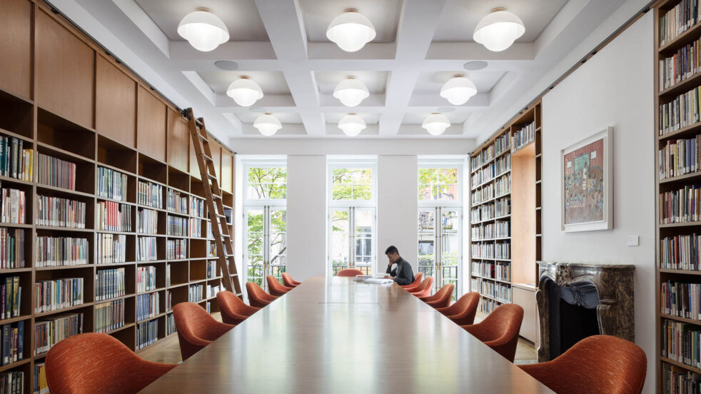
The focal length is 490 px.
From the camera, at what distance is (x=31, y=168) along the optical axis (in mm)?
3766

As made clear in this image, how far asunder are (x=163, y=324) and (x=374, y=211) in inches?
219

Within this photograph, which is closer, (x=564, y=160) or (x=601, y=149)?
(x=601, y=149)

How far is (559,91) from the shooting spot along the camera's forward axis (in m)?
5.93

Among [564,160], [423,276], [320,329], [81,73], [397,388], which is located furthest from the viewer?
[423,276]

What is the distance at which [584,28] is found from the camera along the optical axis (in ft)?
16.3

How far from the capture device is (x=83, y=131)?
4.76 metres

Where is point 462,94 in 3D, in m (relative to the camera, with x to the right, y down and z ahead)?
(1.48, -1.35, 6.41)

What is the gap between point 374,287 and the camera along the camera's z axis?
19.5ft

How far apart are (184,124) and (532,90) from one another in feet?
17.1

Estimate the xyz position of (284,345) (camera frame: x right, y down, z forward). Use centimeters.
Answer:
(-32, 73, 240)

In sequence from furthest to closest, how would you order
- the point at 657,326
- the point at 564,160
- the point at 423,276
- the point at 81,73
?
1. the point at 423,276
2. the point at 564,160
3. the point at 81,73
4. the point at 657,326

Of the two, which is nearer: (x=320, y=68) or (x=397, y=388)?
(x=397, y=388)

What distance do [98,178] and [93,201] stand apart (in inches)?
9.8

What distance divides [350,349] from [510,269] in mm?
5921

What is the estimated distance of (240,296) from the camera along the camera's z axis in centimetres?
841

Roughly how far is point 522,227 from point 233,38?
198 inches

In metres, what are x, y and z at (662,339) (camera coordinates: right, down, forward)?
(2.42, 1.10, 3.78)

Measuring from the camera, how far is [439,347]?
236cm

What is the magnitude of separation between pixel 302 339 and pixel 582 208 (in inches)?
150

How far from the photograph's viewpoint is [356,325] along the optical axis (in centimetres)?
300

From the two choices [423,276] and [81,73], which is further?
[423,276]

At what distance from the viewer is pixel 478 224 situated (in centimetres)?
992
